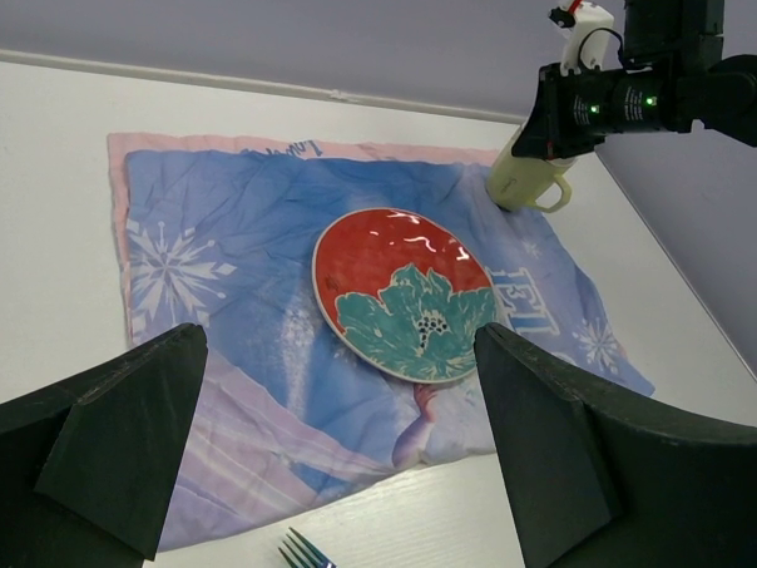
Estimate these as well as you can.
- Is the fork near (303, 548) within a radius of 20 centimeters around the gripper fingertips?
Options: Yes | No
- No
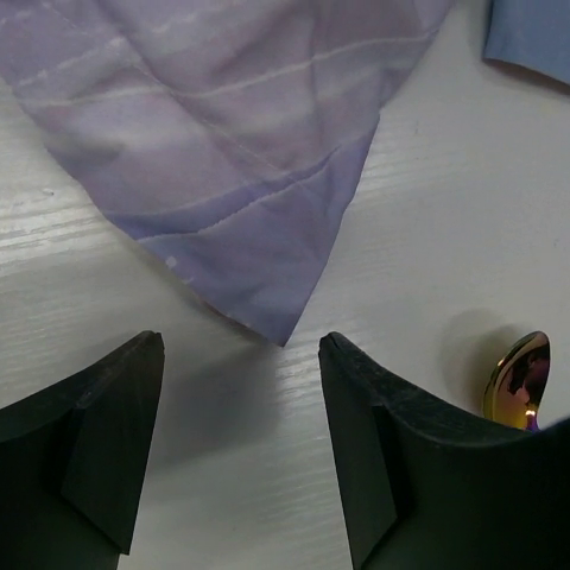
- Is the spoon near (515, 386) within a radius of 5.7 centimeters around the gripper fingertips?
Options: No | Yes
- No
